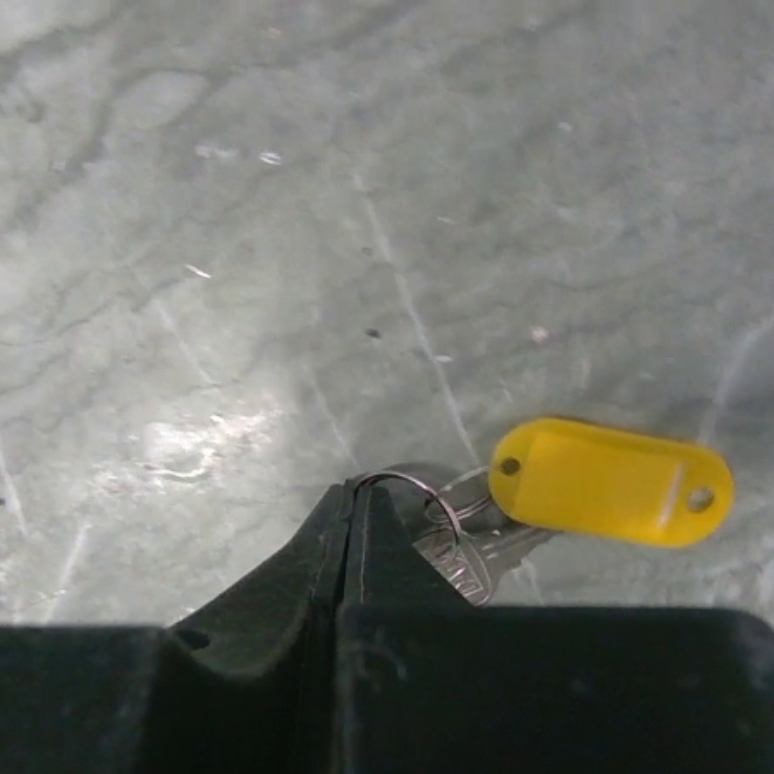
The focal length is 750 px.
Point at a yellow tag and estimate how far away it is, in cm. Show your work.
Position in the image: (595, 480)
Edge pixels: (493, 461), (728, 507)
Apparent size = √((728 - 493)² + (507 - 461)²) = 239 px
Physical size ≈ 4.5 cm
Depth = focal length × physical size / apparent size = 750 × 4.5 / 239 = 14.1 cm
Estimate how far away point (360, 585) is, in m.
0.092
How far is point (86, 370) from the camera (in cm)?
14.4
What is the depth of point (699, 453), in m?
0.139
